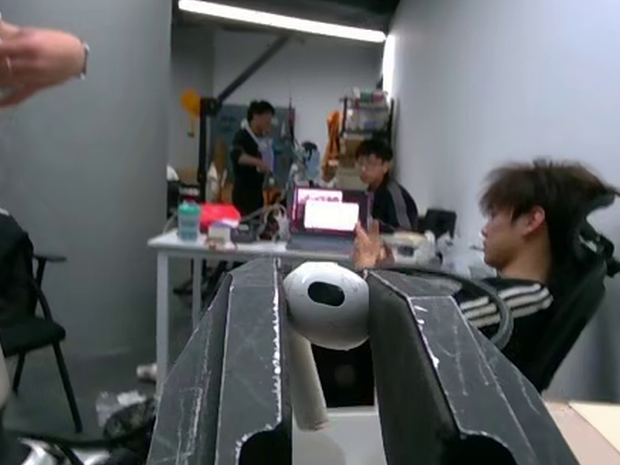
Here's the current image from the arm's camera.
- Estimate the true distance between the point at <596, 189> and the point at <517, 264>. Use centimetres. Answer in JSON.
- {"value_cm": 20.1}
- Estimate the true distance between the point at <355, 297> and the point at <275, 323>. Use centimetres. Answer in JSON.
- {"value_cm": 2.7}
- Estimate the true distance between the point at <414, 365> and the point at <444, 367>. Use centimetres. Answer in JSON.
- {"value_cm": 0.5}
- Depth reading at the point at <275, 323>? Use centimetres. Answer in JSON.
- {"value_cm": 7.2}
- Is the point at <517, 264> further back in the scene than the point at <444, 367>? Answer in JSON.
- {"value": true}
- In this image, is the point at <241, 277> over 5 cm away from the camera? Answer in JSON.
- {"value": true}
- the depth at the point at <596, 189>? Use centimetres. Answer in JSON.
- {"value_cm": 108.1}
